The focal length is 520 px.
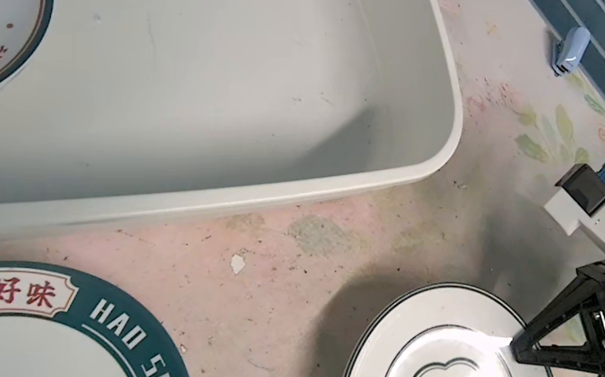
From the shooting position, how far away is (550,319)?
0.359m

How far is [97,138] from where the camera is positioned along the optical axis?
0.364 metres

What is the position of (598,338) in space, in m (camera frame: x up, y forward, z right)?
(-0.103, 0.342, 0.215)

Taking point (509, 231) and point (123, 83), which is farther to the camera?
point (509, 231)

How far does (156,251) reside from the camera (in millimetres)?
356

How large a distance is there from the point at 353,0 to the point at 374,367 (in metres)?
0.305

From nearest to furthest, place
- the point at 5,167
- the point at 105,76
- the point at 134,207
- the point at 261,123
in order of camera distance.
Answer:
the point at 134,207 → the point at 5,167 → the point at 105,76 → the point at 261,123

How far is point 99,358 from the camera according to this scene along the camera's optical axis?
318 mm

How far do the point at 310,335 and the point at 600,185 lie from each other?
23.0 cm

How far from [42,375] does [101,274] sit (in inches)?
2.20

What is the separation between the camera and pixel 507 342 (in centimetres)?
38.6

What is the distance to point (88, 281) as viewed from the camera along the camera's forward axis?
0.320 meters

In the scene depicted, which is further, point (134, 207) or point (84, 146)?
point (84, 146)

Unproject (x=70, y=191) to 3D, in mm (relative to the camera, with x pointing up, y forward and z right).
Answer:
(-1, 346, -130)

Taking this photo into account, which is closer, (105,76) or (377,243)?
(105,76)

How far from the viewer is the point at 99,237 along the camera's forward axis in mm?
348

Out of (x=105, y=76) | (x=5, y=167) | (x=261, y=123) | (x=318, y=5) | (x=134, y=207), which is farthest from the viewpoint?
(x=318, y=5)

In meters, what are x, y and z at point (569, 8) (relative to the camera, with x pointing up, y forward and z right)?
(0.249, 0.693, 0.394)

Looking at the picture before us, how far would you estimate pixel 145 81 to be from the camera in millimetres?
388

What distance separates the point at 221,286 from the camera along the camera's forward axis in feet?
1.192

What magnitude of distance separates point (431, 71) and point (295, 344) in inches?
8.60

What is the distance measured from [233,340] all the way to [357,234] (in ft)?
0.393
